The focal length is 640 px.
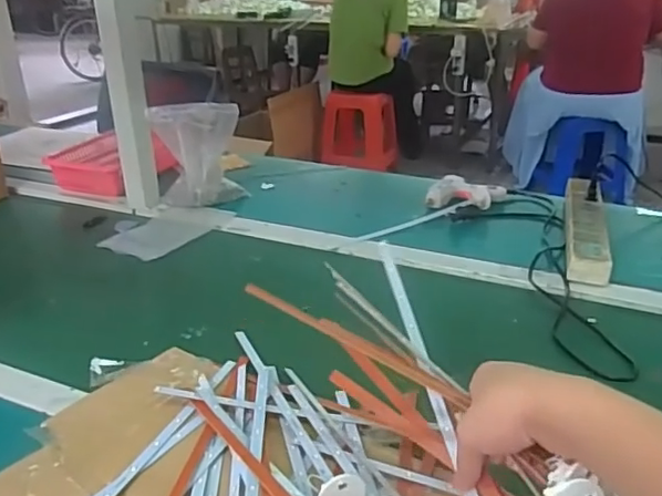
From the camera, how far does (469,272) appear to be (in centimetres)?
85.1

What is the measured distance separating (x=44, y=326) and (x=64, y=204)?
385 millimetres

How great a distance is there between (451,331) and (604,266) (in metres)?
0.220

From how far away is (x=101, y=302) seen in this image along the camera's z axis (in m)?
0.851

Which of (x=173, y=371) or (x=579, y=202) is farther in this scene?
(x=579, y=202)

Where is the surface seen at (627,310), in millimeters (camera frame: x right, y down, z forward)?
(355, 75, 765)

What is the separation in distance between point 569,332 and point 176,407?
435mm

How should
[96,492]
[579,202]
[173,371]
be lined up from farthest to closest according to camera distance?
[579,202], [173,371], [96,492]

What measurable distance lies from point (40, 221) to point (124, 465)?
2.152 feet

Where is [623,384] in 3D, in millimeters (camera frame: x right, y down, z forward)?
(294, 137, 639)

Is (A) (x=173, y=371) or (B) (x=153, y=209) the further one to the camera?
(B) (x=153, y=209)

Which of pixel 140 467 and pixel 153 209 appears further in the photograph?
pixel 153 209

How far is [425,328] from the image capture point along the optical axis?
76.0cm

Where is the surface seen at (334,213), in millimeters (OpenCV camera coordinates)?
(7, -59, 1075)

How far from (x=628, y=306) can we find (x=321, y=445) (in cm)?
44.6

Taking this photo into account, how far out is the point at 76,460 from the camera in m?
0.537

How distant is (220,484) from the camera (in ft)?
1.679

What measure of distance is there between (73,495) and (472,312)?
1.587ft

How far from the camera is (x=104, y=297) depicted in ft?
2.833

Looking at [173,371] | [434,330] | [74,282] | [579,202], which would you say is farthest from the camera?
[579,202]

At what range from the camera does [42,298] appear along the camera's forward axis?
86.1 cm

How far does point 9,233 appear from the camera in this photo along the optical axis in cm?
103.0

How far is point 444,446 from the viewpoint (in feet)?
1.586
